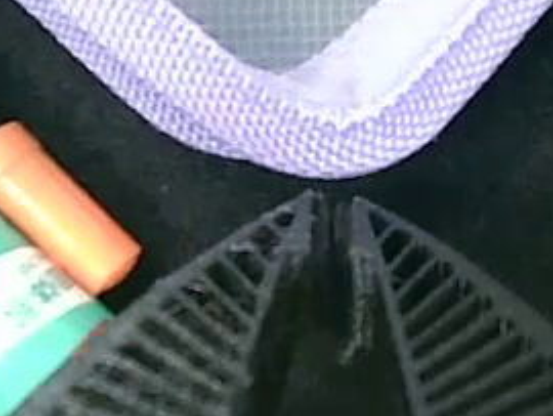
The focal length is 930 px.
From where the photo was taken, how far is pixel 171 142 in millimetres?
144

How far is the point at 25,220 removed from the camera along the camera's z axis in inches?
5.46

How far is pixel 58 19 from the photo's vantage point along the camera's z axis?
5.54 inches

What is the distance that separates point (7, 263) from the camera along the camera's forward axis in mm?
136

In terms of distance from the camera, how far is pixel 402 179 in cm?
14.4

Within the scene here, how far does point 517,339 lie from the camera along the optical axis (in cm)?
10.4

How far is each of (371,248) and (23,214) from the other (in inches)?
2.02

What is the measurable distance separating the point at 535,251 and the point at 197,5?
0.06 metres

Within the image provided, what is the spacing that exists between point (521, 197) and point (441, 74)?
0.02 metres

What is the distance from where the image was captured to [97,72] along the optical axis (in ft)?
0.47

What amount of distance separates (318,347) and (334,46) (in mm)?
46

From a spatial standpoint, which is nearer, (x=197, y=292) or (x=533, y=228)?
(x=197, y=292)

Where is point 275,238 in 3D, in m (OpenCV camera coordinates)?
(0.000, 0.004, 0.123)

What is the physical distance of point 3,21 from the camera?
14.5cm

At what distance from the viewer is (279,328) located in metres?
0.11

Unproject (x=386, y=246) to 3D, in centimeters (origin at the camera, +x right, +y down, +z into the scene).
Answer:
(1.4, 0.5, 12.2)

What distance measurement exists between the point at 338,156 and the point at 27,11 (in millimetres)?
55

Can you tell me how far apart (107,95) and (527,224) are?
0.07m

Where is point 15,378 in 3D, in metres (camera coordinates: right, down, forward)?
(-0.034, 0.022, 0.133)
